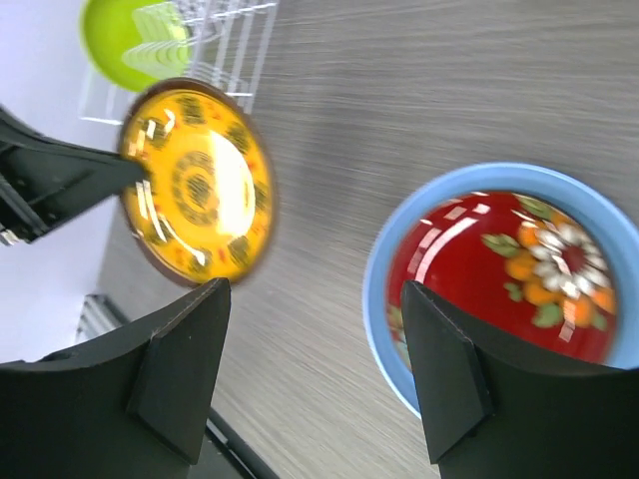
how much distance between gripper fingers and the yellow-orange plate near (201, 215)
Roughly is fine.

About 171 mm from the yellow-orange plate near (201, 215).

Estimate the straight-line distance from the gripper tips to the light blue plate near (611, 229). Roughly is fine.

Estimated at 194 mm.

